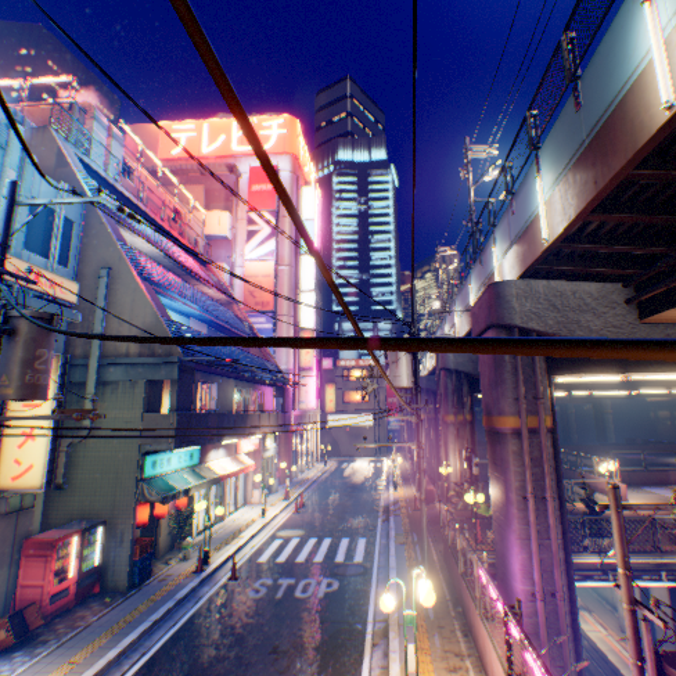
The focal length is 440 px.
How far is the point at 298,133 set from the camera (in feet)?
137

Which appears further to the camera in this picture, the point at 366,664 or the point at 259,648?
the point at 259,648

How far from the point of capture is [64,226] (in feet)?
47.5

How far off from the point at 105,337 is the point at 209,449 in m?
19.4

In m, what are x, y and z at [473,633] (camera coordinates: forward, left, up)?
(10.60, -3.19, -6.86)

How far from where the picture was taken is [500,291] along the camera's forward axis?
13.6 metres

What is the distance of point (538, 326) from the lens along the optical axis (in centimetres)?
1319

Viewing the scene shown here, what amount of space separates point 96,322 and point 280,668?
12.2 m

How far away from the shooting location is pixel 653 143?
21.5 ft

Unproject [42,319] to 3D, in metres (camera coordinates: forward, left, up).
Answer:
(8.46, 5.41, 0.38)

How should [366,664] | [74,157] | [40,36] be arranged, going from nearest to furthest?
[366,664] < [74,157] < [40,36]

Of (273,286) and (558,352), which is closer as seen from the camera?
(558,352)

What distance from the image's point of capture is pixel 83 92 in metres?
61.9

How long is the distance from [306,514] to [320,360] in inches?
1094

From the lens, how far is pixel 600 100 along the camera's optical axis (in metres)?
7.73

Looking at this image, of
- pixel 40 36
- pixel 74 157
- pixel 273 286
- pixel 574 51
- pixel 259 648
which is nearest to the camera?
pixel 574 51

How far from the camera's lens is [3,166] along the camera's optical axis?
12.0 metres

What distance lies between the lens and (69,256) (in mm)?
14717

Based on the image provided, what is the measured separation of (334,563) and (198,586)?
15.9 feet

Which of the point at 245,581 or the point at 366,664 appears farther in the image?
the point at 245,581

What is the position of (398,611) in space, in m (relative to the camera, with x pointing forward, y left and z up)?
(12.39, -1.68, -7.37)

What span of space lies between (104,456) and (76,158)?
1261cm

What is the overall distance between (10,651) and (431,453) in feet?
135
